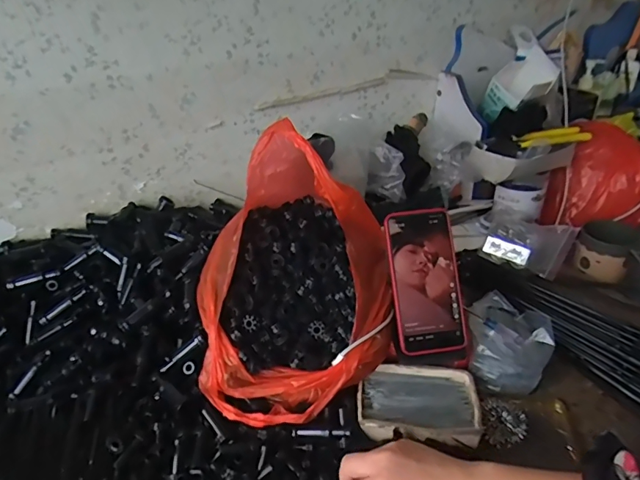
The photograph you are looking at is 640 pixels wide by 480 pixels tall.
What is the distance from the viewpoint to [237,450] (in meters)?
0.452

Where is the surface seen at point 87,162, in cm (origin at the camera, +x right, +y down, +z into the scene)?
(-33.6, -11.2, 65.7)

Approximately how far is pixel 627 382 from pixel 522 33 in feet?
2.177

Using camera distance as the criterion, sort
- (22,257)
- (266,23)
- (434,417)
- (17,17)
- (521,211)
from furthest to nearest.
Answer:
(521,211)
(266,23)
(22,257)
(17,17)
(434,417)

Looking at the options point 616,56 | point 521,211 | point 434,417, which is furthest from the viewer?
point 616,56

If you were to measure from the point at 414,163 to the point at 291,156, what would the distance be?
1.032ft

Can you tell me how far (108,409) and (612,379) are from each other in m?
0.567

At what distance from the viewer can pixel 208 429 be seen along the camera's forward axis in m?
0.468

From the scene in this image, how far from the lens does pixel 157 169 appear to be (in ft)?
2.336

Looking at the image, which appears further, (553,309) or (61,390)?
(553,309)

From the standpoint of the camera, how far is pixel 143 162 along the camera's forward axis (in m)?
0.696

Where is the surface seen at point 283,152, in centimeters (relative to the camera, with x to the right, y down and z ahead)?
(-4.4, -10.6, 54.6)

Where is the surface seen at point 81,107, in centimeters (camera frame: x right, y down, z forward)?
(-32.6, -18.1, 61.9)

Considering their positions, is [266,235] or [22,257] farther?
[22,257]

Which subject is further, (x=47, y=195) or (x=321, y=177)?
(x=47, y=195)

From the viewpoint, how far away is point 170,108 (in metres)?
0.678

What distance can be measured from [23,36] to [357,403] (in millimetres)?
592

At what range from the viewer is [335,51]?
0.757 m

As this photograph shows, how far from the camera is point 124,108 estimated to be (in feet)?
2.119

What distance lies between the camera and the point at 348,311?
511 millimetres

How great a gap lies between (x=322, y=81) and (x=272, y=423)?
0.551m

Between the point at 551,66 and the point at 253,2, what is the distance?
54.8 cm

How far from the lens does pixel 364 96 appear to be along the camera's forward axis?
834 mm
